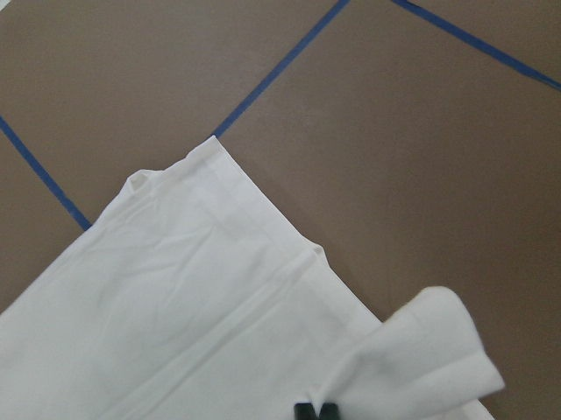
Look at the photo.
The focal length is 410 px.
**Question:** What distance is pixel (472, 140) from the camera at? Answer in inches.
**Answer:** 14.0 inches.

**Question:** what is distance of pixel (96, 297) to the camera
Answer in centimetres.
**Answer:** 39.2 centimetres.

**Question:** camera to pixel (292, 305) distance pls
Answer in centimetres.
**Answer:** 34.8 centimetres.

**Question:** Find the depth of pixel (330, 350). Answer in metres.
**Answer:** 0.330 metres.

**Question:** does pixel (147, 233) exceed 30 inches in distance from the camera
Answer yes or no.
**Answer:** No.

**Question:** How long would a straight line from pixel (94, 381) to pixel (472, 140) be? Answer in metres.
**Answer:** 0.403 metres.

